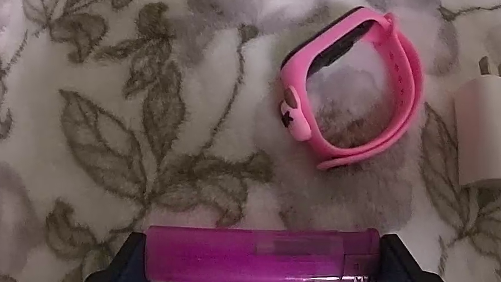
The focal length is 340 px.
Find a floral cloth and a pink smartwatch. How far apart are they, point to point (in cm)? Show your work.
Floral cloth: at (47, 66), depth ≈ 10.5 cm
Pink smartwatch: at (360, 23), depth ≈ 10.5 cm
Gap in the image plane ≈ 11.1 cm
Depth gap = 10.5 - 10.5 = 0.0 cm
Distance = √(gap in the image plane² + depth gap²) = √(11.1² + 0.0²) = 11.1 cm
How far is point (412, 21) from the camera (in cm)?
11.4
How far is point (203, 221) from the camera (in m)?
0.10
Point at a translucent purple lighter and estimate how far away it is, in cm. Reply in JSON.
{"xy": [221, 257], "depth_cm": 9.0}
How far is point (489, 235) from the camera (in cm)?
9.8
